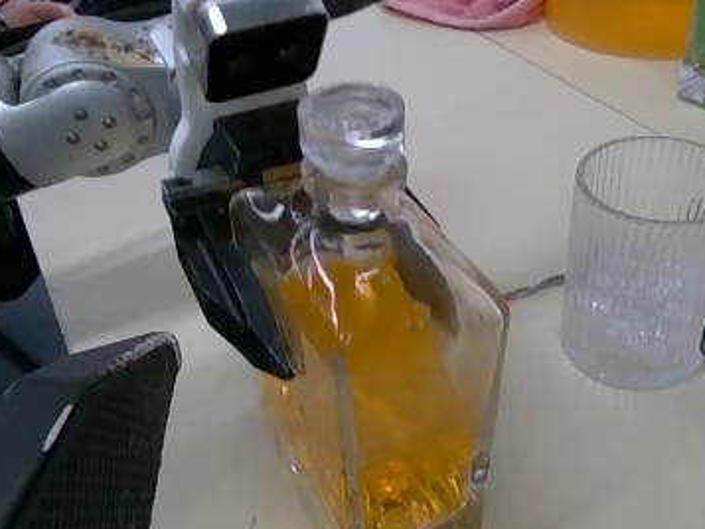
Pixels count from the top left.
Prompt: How far apart are the spot at pixel <534, 295> and the spot at pixel <640, 464> in real space, point to point?
Response: The spot at pixel <534, 295> and the spot at pixel <640, 464> are 114 mm apart.

Prompt: what is distance between the spot at pixel <176, 227> and the spot at pixel <247, 293>
Response: Between the spot at pixel <176, 227> and the spot at pixel <247, 293>, the distance is 45 mm.

Prompt: Would you say the spot at pixel <176, 227> lies more than 100 mm from where the camera is?
Response: Yes

Prompt: How far into the scene is the spot at pixel <311, 508>, counting from the camera?
Response: In this image, the depth of the spot at pixel <311, 508> is roughly 310 mm.

Prompt: Please estimate how far the spot at pixel <469, 66> lies from the spot at pixel <127, 508>.
Response: The estimated distance from the spot at pixel <127, 508> to the spot at pixel <469, 66> is 584 mm.

Prompt: Where along the depth axis is the spot at pixel <127, 508>, counting from the camera?
Response: Seen from the camera, the spot at pixel <127, 508> lies at a depth of 83 mm.

Prompt: Along the viewing direction, how far away is the spot at pixel <247, 293>?
Response: The spot at pixel <247, 293> sits 248 mm from the camera.

Prompt: In this picture, how far from the camera is the spot at pixel <534, 295>?
Response: The spot at pixel <534, 295> has a depth from the camera of 405 mm.

